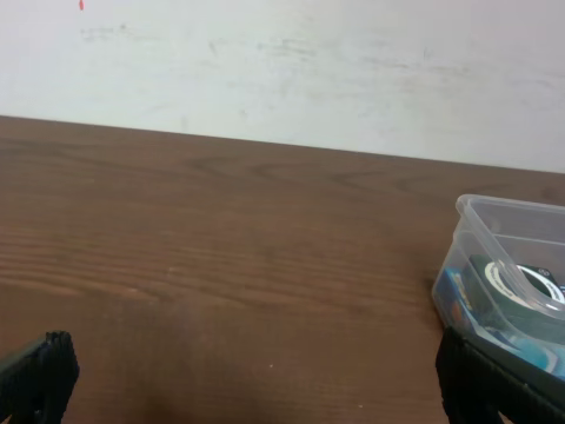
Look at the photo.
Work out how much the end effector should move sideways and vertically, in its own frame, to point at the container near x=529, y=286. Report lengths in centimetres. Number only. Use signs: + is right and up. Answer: (18, -8)
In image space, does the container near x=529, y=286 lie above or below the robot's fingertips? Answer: Above.
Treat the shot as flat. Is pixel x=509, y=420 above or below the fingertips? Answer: Below.
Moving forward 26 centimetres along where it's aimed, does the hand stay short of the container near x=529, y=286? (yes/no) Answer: No.
